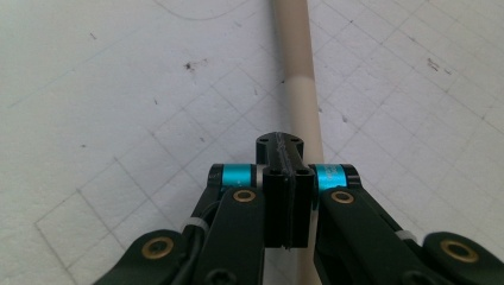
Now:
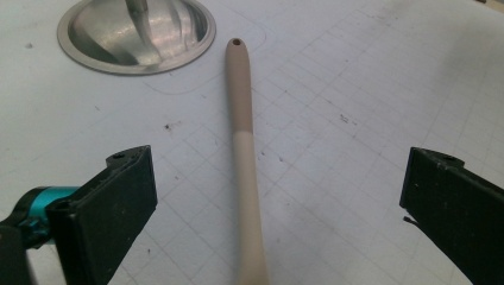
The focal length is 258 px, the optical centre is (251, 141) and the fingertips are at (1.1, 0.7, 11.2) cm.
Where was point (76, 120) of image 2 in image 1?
[66, 52]
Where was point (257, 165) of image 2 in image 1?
[320, 126]
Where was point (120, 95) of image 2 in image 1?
[124, 19]
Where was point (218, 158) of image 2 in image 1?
[258, 114]
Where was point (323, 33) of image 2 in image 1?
out of view
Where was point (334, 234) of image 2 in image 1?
[418, 229]
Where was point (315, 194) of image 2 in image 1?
[392, 171]
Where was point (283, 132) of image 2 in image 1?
[348, 80]
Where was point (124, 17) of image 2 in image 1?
out of view
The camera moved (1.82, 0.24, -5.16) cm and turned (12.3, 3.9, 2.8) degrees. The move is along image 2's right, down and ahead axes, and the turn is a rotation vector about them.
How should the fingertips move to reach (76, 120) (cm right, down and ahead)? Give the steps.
Match in image 1: (66, 52)
Lens distortion: small
Corrected for the turn = (66, 52) rotated by (-12.3, -3.9, -2.8) degrees = (45, 117)
Shift in x = 45 - 76 = -31 px
Pixels from centre = 45 - 251 = -206 px
Depth = (focal length * move right - pixels from centre * move ahead) / shift = (258 * 1.82 - (-206) * (-5.16)) / (-31) = (469.56 - 1062.96) / (-31) = -593.4 / (-31) = 19.1 cm
Right of the camera = (x - centre x) * depth / focal length = (76 - 251) * 19.1 / 258 = -13.0 cm
Down from the camera = (y - centre y) * depth / focal length = (120 - 141) * 19.1 / 258 = -1.6 cm
Offset = (right, down, depth) - fingertips = (-13.0, -1.6, 19.1) - (1.1, 0.7, 11.2) = (-14.1, -2.3, 7.9) cm
Would closing now pinch that exact spot? no
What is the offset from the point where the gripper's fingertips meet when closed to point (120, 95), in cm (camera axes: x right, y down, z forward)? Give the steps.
Match in image 1: (124, 19)
Lens distortion: small
Corrected for the turn = (124, 19) rotated by (-12.3, -3.9, -2.8) degrees = (107, 85)
Shift in x = 107 - 120 = -13 px
Pixels from centre = 107 - 251 = -144 px
Depth = (focal length * move right - pixels from centre * move ahead) / shift = (258 * 1.82 - (-144) * (-5.16)) / (-13) = (469.56 - 743.04) / (-13) = -273.48 / (-13) = 21.0 cm
Right of the camera = (x - centre x) * depth / focal length = (120 - 251) * 21.0 / 258 = -10.7 cm
Down from the camera = (y - centre y) * depth / focal length = (95 - 141) * 21.0 / 258 = -3.7 cm
Offset = (right, down, depth) - fingertips = (-10.7, -3.7, 21.0) - (1.1, 0.7, 11.2) = (-11.8, -4.4, 9.8) cm
Would closing now pinch that exact spot? no
